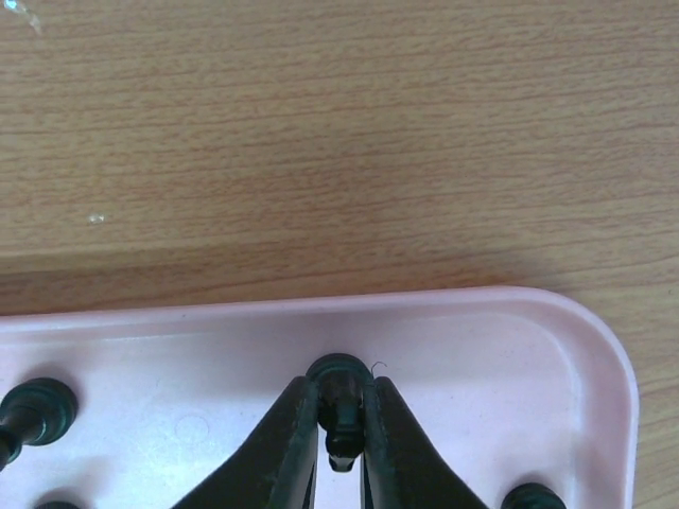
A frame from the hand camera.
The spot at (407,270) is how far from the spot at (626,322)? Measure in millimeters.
64 mm
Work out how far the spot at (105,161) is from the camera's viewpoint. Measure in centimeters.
9.5 cm
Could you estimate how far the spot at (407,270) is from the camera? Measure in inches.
4.1 in
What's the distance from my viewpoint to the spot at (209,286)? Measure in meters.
0.101 m
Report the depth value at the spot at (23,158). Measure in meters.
0.093 m
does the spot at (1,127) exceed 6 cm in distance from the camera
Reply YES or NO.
YES
